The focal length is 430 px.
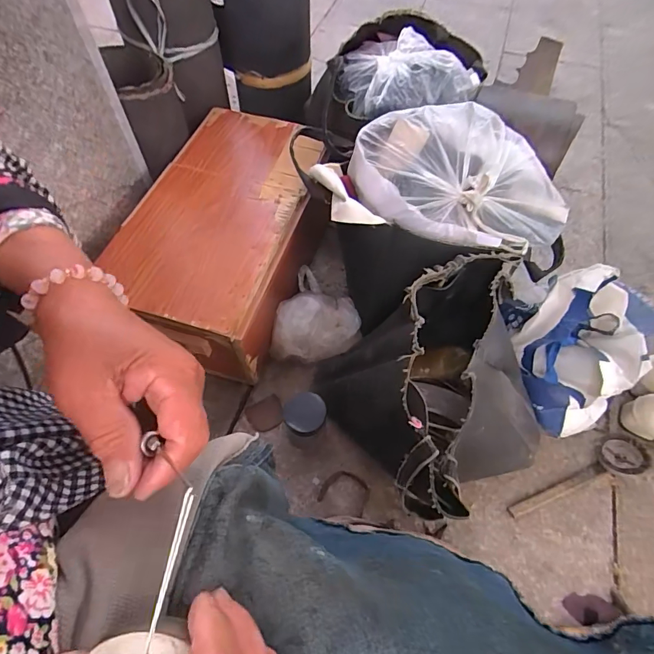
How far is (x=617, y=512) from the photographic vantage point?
2.079ft

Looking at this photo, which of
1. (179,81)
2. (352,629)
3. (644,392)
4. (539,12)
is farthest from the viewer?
(539,12)

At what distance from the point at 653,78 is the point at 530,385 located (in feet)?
3.553

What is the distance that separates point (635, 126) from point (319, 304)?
0.966 metres

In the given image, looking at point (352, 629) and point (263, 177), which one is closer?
point (352, 629)

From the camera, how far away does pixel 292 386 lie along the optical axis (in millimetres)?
728

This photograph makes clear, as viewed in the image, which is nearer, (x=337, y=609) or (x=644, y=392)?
(x=337, y=609)

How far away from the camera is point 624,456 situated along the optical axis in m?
0.646

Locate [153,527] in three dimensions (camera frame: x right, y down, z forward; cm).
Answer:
(-9.7, 11.2, 23.9)

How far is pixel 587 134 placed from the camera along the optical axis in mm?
1037

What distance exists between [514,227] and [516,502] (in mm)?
402

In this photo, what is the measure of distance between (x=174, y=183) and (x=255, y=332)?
29.4 cm

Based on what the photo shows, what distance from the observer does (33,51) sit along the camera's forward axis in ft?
1.645

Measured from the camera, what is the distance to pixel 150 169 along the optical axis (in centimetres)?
74.2

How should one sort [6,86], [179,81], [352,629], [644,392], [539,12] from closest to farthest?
[352,629], [6,86], [644,392], [179,81], [539,12]

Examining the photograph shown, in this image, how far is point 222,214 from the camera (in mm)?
678

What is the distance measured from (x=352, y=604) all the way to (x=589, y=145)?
1153 mm

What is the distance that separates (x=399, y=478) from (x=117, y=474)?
360 mm

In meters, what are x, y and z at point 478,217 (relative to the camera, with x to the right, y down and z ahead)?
(0.205, -0.148, 0.578)

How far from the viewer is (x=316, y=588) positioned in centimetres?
22.1

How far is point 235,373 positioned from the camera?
0.687m

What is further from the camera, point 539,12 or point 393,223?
point 539,12

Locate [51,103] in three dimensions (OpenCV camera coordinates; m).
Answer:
(-0.345, -0.279, 0.535)
